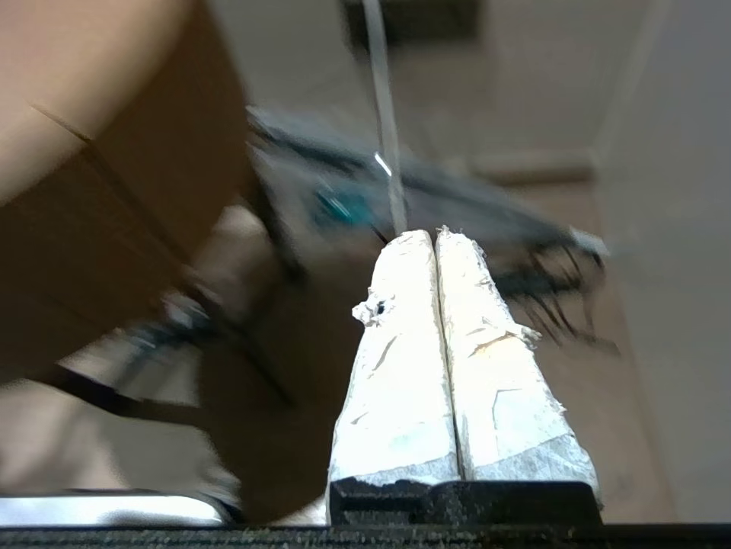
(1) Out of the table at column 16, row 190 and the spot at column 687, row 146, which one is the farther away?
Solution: spot at column 687, row 146
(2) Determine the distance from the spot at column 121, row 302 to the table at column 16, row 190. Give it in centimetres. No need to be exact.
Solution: 11
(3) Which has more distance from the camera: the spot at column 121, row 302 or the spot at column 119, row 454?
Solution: spot at column 119, row 454
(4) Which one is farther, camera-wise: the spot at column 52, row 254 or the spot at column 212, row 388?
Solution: spot at column 212, row 388
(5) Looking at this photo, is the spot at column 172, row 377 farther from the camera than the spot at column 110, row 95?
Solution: Yes.
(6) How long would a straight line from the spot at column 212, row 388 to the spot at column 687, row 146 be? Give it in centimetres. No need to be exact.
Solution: 74
